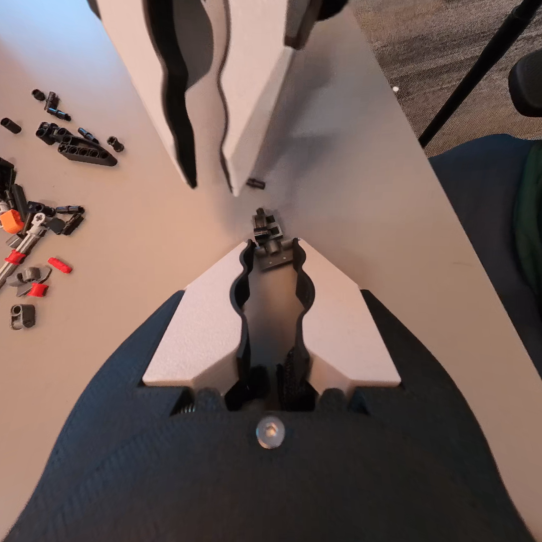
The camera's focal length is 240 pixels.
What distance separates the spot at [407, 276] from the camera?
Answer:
15cm from the camera.
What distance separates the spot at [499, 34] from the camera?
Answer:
39cm from the camera.
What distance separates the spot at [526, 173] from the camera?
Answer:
22cm from the camera.
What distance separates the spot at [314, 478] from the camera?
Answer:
4cm from the camera.
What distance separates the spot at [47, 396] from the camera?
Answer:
14cm from the camera.
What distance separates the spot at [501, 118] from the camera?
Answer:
99cm from the camera.
